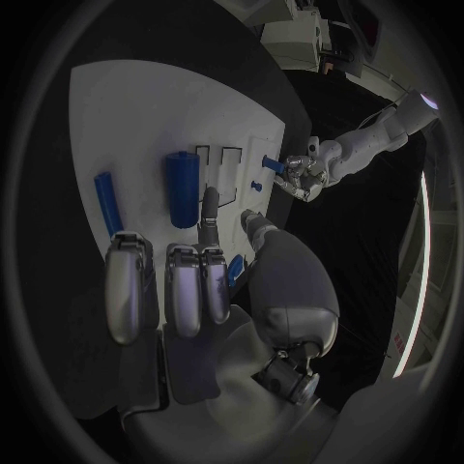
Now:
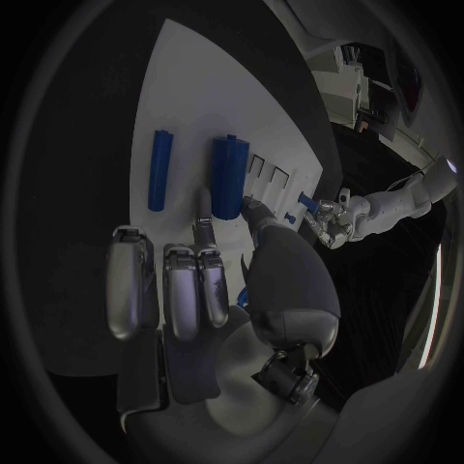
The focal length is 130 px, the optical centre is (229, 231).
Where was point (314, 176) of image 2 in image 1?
[276, 134]
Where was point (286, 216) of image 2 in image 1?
[252, 185]
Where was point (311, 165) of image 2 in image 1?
[271, 126]
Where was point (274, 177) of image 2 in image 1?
[224, 157]
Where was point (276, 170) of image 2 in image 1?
[225, 150]
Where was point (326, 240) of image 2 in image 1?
[301, 195]
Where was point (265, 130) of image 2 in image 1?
[204, 115]
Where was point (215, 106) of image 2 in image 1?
[142, 122]
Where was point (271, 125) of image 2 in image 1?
[209, 107]
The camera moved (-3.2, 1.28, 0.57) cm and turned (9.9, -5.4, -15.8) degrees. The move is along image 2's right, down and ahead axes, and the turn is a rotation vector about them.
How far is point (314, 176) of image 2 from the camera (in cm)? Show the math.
In image 1: (276, 134)
Lens distortion: too large to triangulate
Depth ~ 25.7 cm
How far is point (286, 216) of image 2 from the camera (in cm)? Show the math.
In image 1: (252, 185)
Lens distortion: too large to triangulate
Depth ~ 23.6 cm
